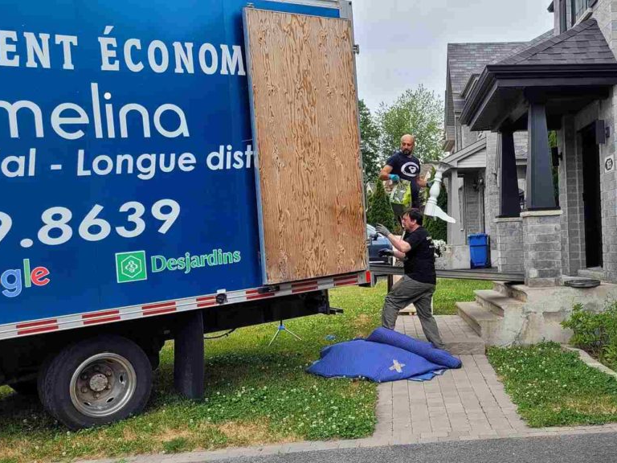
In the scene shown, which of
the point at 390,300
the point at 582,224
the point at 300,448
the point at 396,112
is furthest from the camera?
the point at 396,112

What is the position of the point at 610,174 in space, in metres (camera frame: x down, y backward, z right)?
(-0.76, -8.60, 4.04)

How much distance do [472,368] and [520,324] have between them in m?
1.27

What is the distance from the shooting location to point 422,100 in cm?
5008

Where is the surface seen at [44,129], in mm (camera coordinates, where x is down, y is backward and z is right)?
(-787, -5198, -2039)

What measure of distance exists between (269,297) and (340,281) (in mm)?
809

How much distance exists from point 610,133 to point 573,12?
135 inches

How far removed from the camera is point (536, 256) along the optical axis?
326 inches

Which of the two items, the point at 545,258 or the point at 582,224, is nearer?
the point at 545,258

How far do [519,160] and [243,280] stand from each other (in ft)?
49.6

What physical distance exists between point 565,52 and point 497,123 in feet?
9.35

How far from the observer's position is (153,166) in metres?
5.68

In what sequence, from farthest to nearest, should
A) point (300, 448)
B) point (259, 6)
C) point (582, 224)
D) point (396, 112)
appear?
point (396, 112) → point (582, 224) → point (259, 6) → point (300, 448)

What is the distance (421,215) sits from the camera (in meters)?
7.82

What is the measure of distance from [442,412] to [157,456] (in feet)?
7.67

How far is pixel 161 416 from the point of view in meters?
5.67

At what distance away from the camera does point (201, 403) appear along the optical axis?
19.9ft

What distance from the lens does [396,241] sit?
763cm

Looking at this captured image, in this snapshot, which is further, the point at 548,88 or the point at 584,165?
the point at 584,165

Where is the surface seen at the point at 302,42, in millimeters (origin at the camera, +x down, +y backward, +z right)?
(-1813, -6308, -56)

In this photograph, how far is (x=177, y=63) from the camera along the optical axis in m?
5.80

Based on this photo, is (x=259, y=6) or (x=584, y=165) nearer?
(x=259, y=6)

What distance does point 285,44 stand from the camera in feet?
20.4
